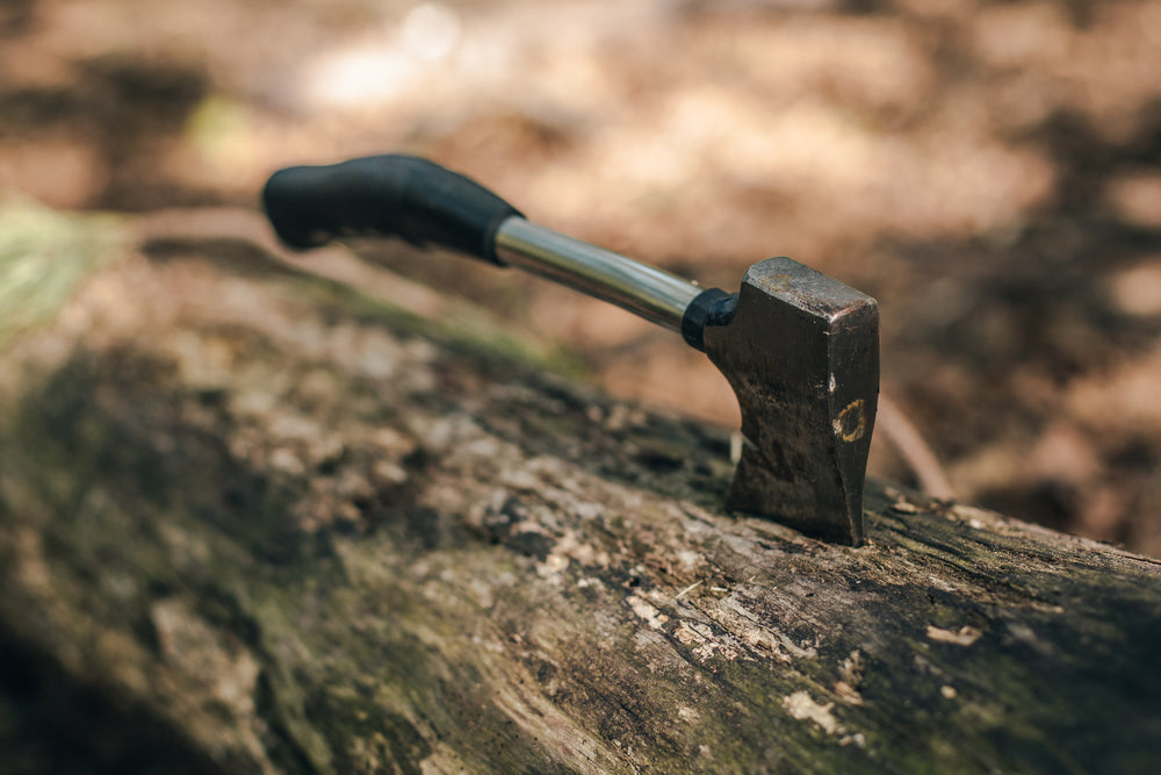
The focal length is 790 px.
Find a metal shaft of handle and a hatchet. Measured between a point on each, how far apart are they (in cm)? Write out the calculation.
Metal shaft of handle: pixel (596, 271), depth: about 34.3 cm
Hatchet: pixel (741, 331), depth: about 30.3 cm
Difference across the image: about 6.2 cm
Depth difference = 34.3 - 30.3 = 4.0 cm
Straight-line distance = sqrt(difference across the image^2 + depth difference^2) = sqrt(6.2^2 + 4.0^2) = 7.4 cm
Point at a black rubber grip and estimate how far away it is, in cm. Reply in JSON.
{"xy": [386, 203], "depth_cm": 40.7}
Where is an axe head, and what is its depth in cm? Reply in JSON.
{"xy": [800, 395], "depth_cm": 29.5}
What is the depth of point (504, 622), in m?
0.32
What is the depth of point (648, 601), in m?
0.31
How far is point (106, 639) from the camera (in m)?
0.45
